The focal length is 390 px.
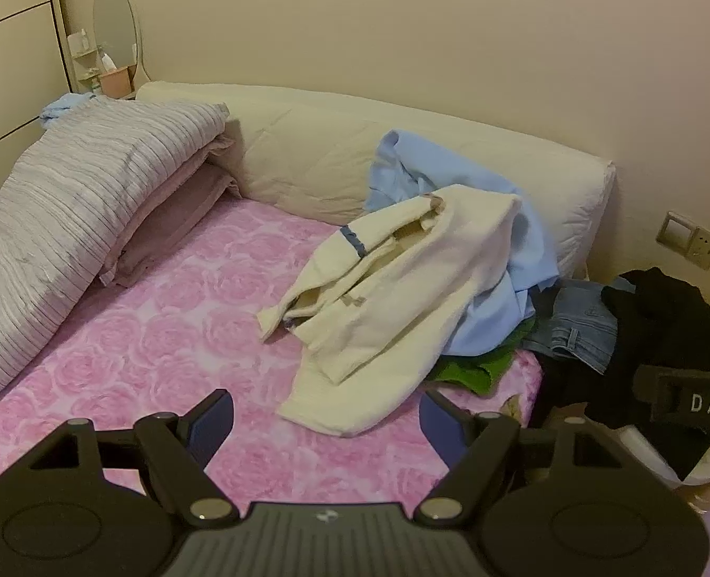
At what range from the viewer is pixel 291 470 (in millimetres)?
532

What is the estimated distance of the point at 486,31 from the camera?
69.3 centimetres

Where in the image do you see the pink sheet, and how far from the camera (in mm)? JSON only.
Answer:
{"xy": [150, 345], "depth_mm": 715}

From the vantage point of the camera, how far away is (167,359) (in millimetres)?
694

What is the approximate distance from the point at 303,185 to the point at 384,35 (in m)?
0.455

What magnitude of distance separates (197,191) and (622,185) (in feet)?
3.498

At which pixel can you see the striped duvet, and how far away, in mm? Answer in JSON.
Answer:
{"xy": [71, 203], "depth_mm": 730}

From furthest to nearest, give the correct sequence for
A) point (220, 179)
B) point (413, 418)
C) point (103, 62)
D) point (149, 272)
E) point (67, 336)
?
point (103, 62) → point (220, 179) → point (149, 272) → point (67, 336) → point (413, 418)

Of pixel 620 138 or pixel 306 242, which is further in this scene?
pixel 306 242

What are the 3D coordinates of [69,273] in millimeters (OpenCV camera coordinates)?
(-629, -39, 702)

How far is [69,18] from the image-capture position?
3.987 feet

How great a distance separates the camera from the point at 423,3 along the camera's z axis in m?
0.730

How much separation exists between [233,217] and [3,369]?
720 mm

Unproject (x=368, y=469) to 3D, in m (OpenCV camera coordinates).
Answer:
(0.023, 0.263, 0.530)

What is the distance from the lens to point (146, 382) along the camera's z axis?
652 mm

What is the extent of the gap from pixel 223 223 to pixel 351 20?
653 millimetres

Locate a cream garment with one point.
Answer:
(387, 308)

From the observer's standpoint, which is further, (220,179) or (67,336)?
(220,179)

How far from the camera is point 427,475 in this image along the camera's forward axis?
514 mm

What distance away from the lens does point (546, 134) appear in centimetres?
75.7
